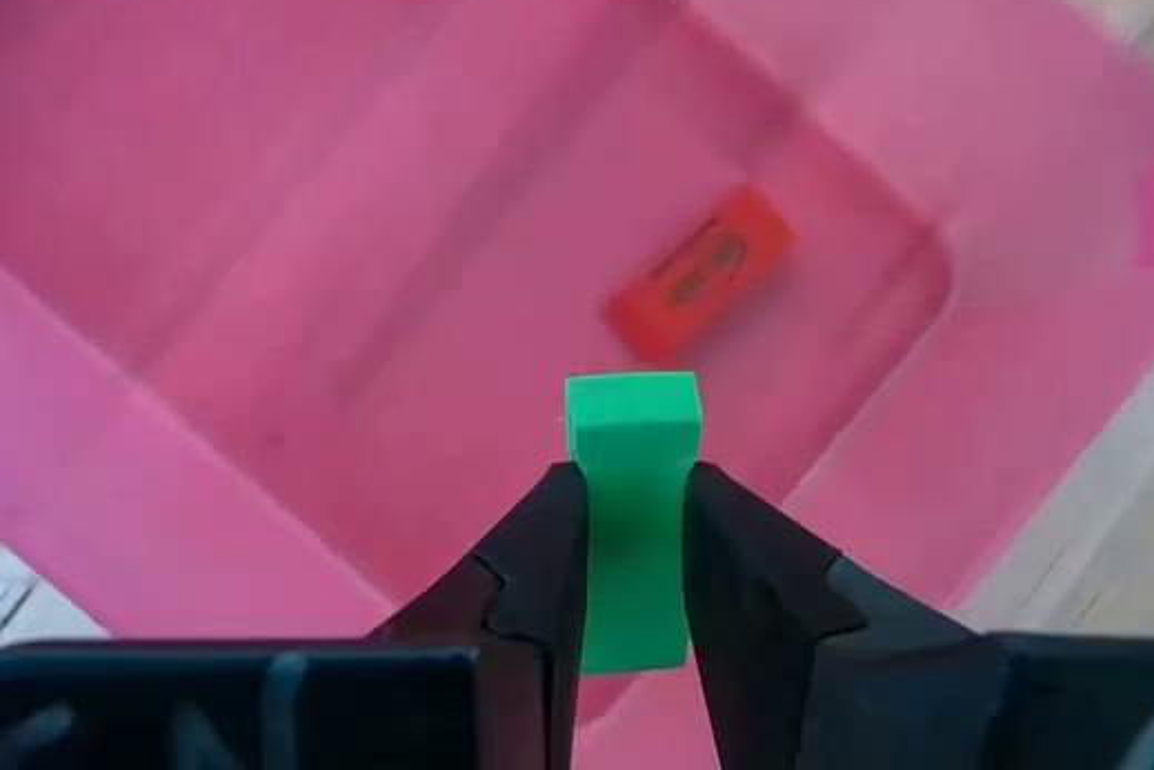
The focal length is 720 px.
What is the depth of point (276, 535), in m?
0.180
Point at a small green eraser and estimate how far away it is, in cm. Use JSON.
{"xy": [630, 412], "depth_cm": 9.3}
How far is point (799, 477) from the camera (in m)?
0.188
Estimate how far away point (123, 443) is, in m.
0.179
